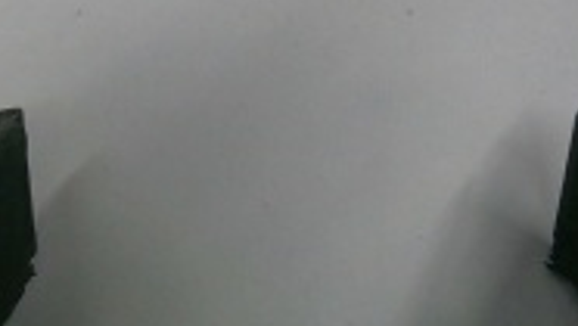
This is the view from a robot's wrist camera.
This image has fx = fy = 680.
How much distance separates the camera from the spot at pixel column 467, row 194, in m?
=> 0.102 m
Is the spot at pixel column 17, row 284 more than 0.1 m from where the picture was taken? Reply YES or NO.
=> NO
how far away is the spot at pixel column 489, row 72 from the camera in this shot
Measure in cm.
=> 11.0 cm
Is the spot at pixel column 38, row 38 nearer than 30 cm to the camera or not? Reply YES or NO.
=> YES
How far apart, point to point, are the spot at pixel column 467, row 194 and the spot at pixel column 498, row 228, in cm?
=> 0.6 cm
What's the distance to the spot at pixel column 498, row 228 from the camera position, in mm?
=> 101 mm
